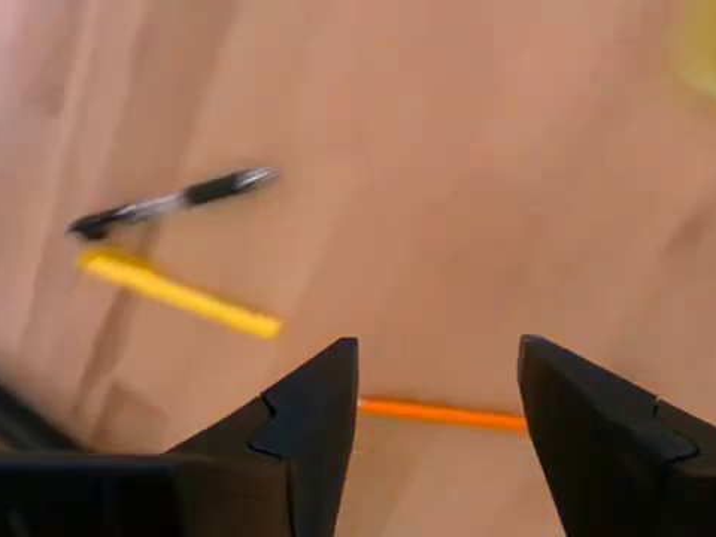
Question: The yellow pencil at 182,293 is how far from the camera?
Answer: 27.2 centimeters

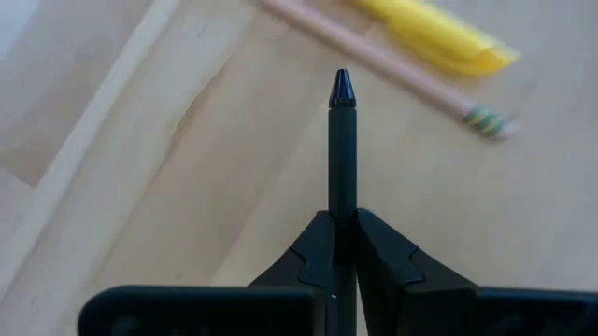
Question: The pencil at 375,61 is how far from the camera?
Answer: 14.0 centimeters

